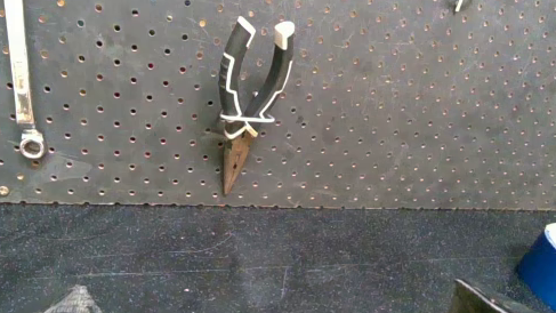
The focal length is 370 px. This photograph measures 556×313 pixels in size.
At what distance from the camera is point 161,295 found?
263 millimetres

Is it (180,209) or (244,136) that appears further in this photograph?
(180,209)

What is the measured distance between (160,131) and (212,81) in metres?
0.064

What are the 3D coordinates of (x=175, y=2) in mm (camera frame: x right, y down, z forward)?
(-81, -120, 289)

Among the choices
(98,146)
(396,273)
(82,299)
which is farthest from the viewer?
(396,273)

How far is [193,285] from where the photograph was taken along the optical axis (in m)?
0.278

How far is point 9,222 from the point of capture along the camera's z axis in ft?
0.956

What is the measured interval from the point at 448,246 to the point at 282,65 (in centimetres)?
26.1

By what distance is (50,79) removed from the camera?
284 millimetres

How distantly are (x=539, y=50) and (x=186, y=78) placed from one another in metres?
0.365

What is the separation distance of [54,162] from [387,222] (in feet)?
1.093

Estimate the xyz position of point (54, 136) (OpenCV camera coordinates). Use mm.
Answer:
(-188, -17, 301)

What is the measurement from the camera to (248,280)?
294 mm

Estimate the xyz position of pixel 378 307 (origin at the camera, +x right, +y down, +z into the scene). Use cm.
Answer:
(8.1, 12.2, 29.8)

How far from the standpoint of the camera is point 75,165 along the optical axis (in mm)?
315

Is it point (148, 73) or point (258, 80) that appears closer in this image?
point (148, 73)

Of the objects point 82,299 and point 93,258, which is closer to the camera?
point 82,299

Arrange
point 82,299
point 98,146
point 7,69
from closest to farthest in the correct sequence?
point 82,299 → point 7,69 → point 98,146

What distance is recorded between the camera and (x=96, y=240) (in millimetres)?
295

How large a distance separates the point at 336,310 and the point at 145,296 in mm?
145

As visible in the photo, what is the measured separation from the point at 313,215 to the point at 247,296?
0.131 metres

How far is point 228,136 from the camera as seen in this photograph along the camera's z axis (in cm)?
31.2

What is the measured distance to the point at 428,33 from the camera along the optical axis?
35.9 cm
